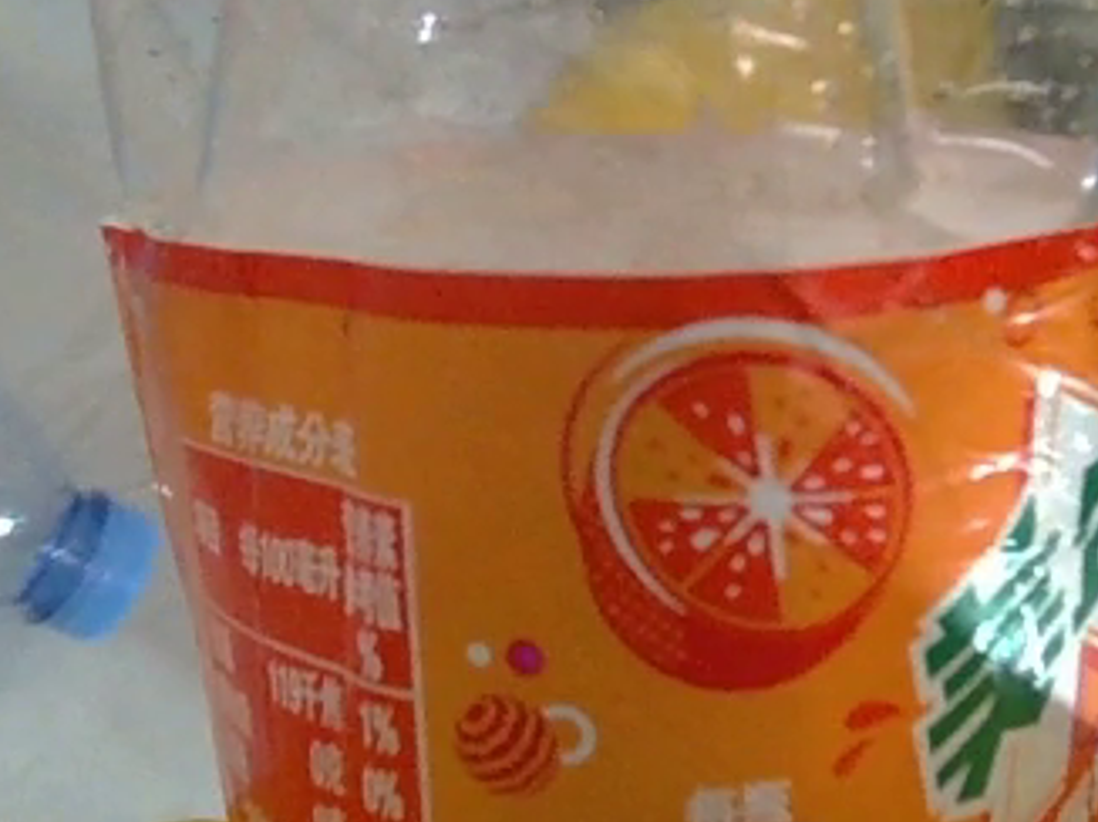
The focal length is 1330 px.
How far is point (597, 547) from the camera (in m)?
0.06
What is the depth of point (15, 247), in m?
0.35
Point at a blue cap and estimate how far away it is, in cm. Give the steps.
Position in the image: (92, 571)
Opposite edges: (61, 632), (124, 505)
Apparent span = sqrt((124 - 61)**2 + (632 - 505)**2) = 142 px
Real span ~ 3.0 cm
Depth = focal length * real span / apparent span = 1330 * 3.0 / 142 = 28.1 cm
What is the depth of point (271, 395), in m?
0.06
